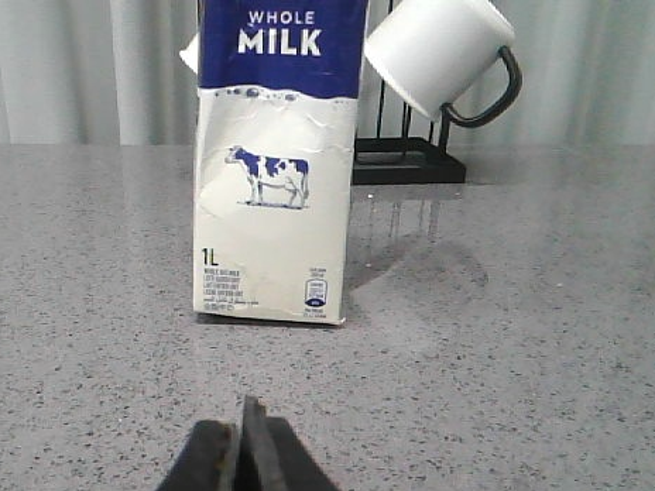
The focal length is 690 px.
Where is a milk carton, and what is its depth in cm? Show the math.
Position in the image: (281, 59)
Opposite edges: (195, 151), (351, 162)
Size in the image = sqrt((351 - 195)^2 + (162 - 151)^2) = 156 px
True size: about 7.1 cm
Distance = focal length * true size / size in the image = 690 * 7.1 / 156 = 31.4 cm
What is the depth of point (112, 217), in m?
0.520
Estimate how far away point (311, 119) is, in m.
0.304
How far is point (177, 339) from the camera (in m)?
0.339
